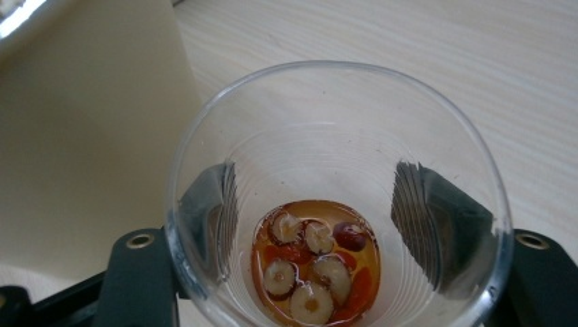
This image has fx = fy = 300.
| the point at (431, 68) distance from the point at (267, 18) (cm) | 15.6 |
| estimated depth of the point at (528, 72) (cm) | 22.8 |
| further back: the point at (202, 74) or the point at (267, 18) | point at (267, 18) |
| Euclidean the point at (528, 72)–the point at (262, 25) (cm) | 22.4 |
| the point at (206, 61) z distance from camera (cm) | 25.2 |
